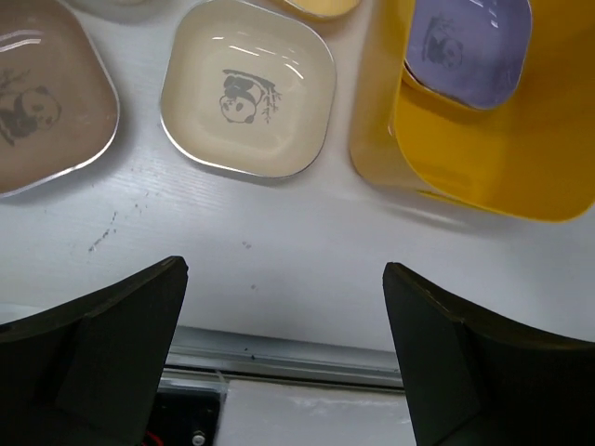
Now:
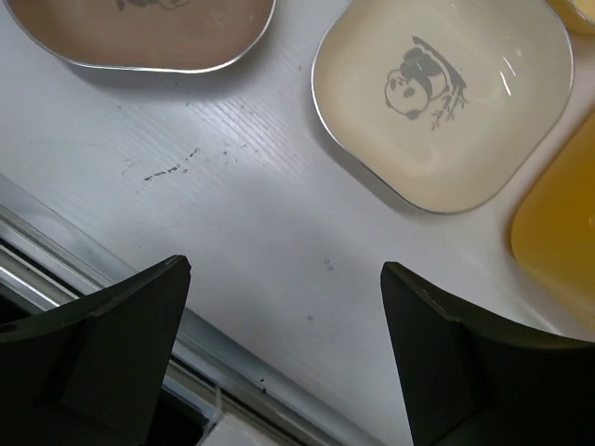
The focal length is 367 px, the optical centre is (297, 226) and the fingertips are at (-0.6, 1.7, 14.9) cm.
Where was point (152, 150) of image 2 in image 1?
[83, 229]
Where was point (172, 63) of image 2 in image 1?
[68, 163]
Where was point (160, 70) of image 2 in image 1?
[61, 173]
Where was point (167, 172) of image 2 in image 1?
[102, 238]
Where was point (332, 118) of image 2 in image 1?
[195, 149]
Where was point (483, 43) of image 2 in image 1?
[270, 52]
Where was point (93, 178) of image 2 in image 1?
[50, 268]
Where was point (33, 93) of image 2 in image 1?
out of view
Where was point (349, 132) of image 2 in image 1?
[211, 152]
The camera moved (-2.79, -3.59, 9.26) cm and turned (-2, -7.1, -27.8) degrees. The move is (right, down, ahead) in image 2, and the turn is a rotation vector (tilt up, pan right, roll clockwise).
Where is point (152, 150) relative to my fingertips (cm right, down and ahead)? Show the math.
In image 1: (83, 229)
Lens distortion: small, but the point shifts too little to triangulate reliably
Depth by eye ≈ 23.5 cm
Right of the camera = (x − centre x) × depth / focal length = (152 − 297) × 23.5 / 367 = -9.3 cm
Down from the camera = (y − centre y) × depth / focal length = (150 − 226) × 23.5 / 367 = -4.9 cm
Offset = (right, down, depth) − fingertips = (-9.3, -4.9, 23.5) − (-0.6, 1.7, 14.9) = (-8.7, -6.6, 8.6) cm
Is that point where the fingertips would close? no
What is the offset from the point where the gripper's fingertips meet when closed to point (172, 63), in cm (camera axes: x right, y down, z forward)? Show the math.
In image 1: (68, 163)
Lens distortion: small
Without the rotation = (68, 163) rotated by (2, 7.1, 27.8) degrees = (178, 70)
Parallax in y = 70 − 63 = 7 px, too small to triangulate
Depth by eye ≈ 21.5 cm
Right of the camera ≈ -7.4 cm
Down from the camera ≈ -9.7 cm
Offset = (right, down, depth) − fingertips = (-7.4, -9.7, 21.5) − (-0.6, 1.7, 14.9) = (-6.8, -11.4, 6.6) cm
Is that point where the fingertips would close? no
